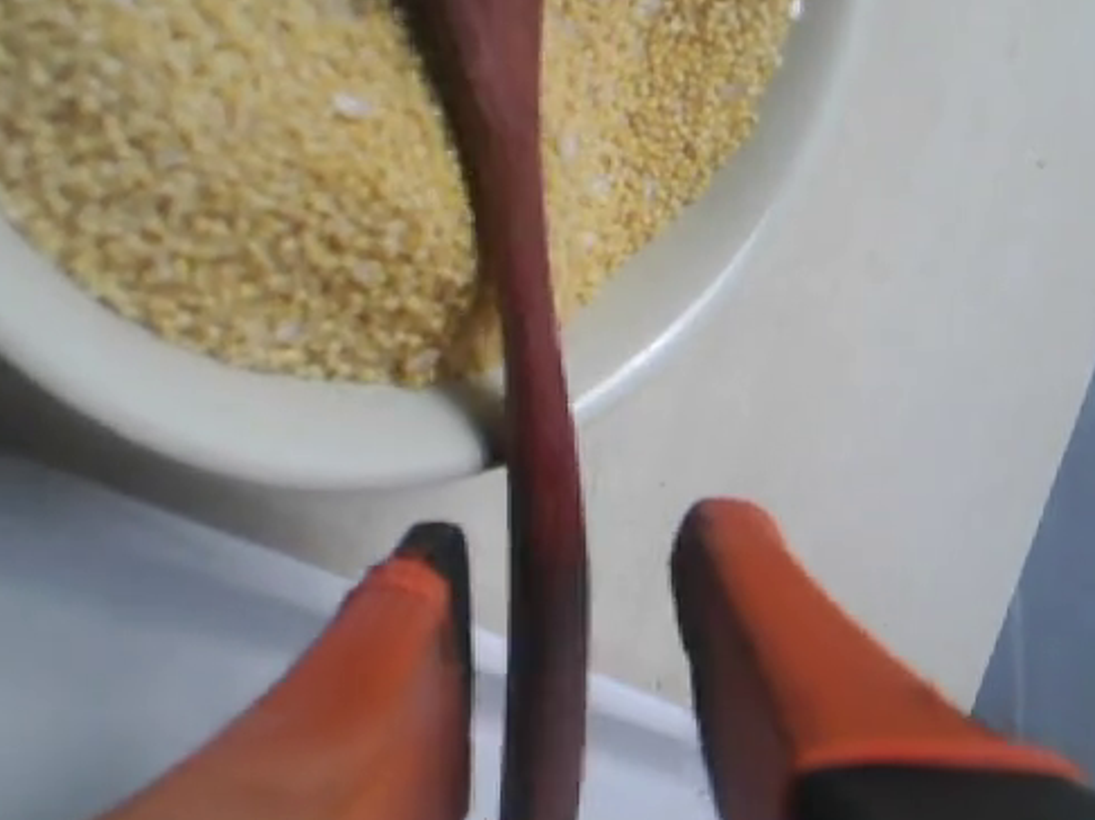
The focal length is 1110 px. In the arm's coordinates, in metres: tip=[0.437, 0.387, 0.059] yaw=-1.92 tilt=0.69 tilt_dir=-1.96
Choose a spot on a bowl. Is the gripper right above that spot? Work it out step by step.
Bowl: at (246, 426)
Spot straight below the gripper: (557, 592)
Error right in the picture ≈ -0.028 m
Error up in the picture ≈ 0.025 m
Picture right, in the arm's axes = (cos(yaw), sin(yaw)) = (cos(-1.92), sin(-1.92)) = (-0.342, -0.940)
Picture up, in the arm's axes = (-sin(yaw), cos(yaw)) = (0.940, -0.342)
Move = error right · picture right + error up · picture up = -0.028 · (-0.342, -0.940) + 0.025 · (0.940, -0.342) = (0.033, 0.018) m
Goal = tip + move = (0.437, 0.387) + (0.033, 0.018) = (0.470, 0.405) m
Distance to move = √(0.033² + 0.018²) = 0.038 m
Lined up (within 0.02 m)? 0.038 ≥ 0.02, so no
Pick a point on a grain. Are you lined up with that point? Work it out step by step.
Grain: at (161, 55)
Spot straight below the gripper: (557, 592)
Error right in the picture ≈ -0.030 m
Error up in the picture ≈ 0.059 m
Picture right, in the arm's axes = (cos(yaw), sin(yaw)) = (cos(-1.92), sin(-1.92)) = (-0.342, -0.940)
Picture up, in the arm's axes = (-sin(yaw), cos(yaw)) = (0.940, -0.342)
Move = error right · picture right + error up · picture up = -0.030 · (-0.342, -0.940) + 0.059 · (0.940, -0.342) = (0.066, 0.008) m
Goal = tip + move = (0.437, 0.387) + (0.066, 0.008) = (0.503, 0.395) m
Distance to move = √(0.066² + 0.008²) = 0.066 m
Lined up (within 0.02 m)? 0.066 ≥ 0.02, so no
